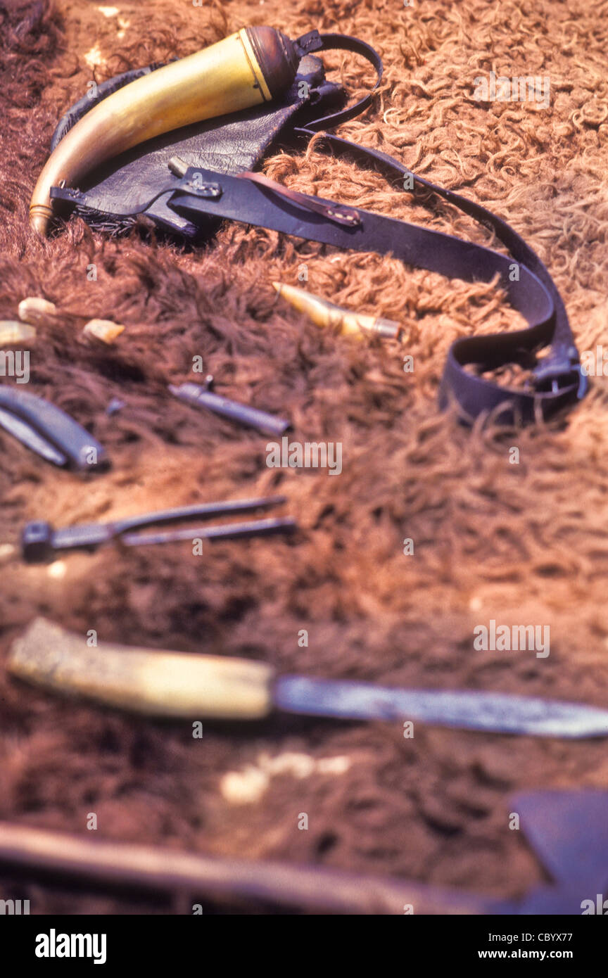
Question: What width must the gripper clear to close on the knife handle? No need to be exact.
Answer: 3 cm

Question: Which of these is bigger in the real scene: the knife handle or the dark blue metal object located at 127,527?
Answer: The dark blue metal object

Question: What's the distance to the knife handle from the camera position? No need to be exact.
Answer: 40 cm

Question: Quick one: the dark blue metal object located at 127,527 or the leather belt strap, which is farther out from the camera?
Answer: The leather belt strap

